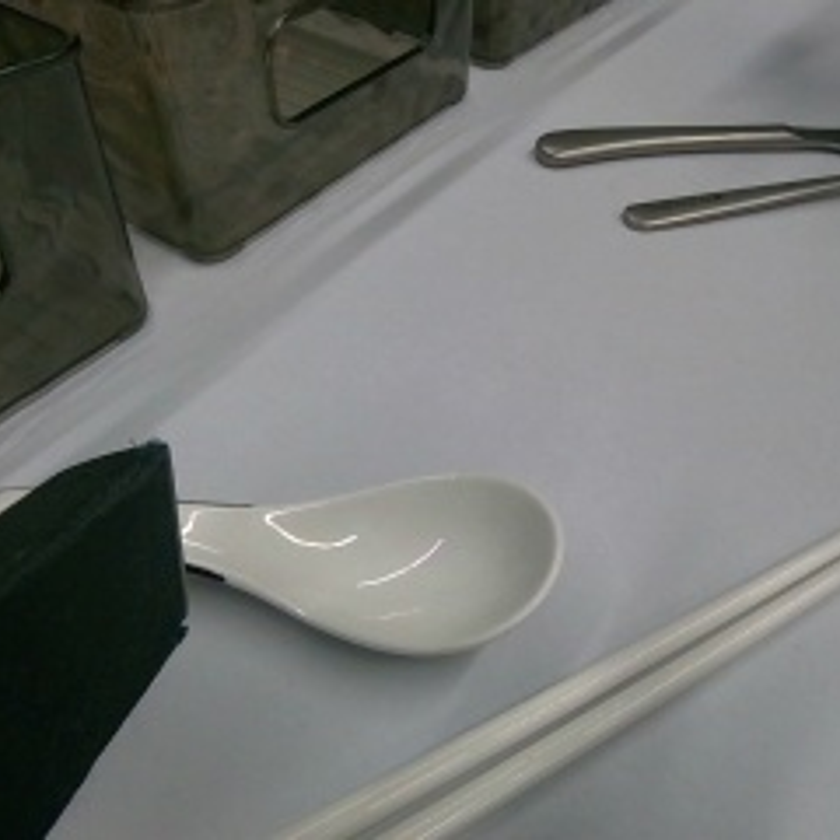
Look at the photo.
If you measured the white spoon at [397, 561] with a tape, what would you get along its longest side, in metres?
0.067 metres
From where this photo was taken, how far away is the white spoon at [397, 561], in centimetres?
17.3 centimetres
